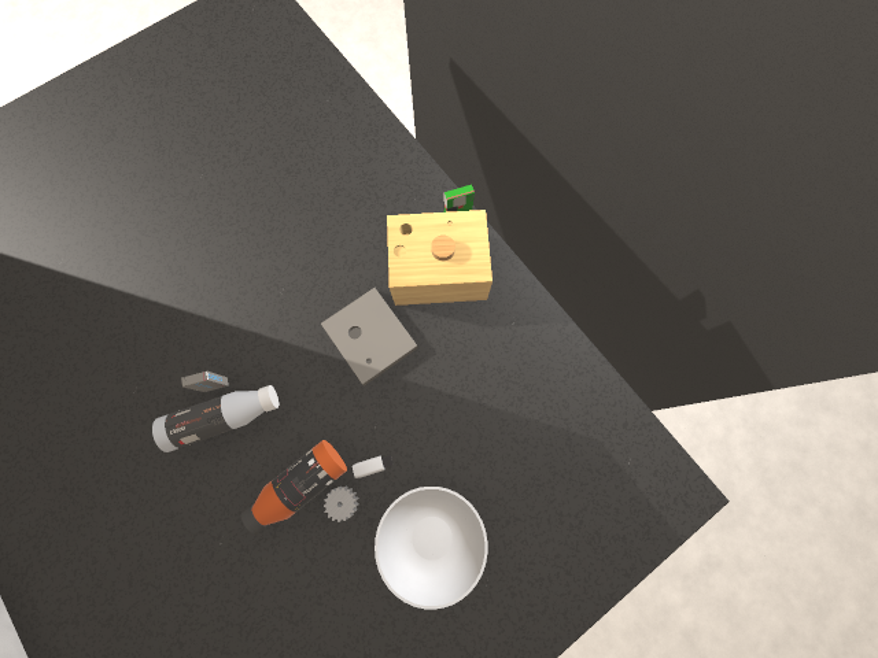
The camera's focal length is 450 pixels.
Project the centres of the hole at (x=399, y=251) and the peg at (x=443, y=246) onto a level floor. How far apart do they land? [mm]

53

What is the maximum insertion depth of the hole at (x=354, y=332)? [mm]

10

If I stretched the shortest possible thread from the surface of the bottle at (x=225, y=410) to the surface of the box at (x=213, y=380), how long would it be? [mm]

16

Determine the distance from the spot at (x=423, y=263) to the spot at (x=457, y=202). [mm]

111

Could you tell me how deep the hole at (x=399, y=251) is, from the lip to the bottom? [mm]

4

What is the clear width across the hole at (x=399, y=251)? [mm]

16

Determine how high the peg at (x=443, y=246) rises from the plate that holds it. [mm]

11

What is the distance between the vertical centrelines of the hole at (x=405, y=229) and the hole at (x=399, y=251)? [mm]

30

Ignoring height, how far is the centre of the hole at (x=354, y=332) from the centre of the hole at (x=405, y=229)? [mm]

137

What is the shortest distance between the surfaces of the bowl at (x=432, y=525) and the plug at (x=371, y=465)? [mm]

45

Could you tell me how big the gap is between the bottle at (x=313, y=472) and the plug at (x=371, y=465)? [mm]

7

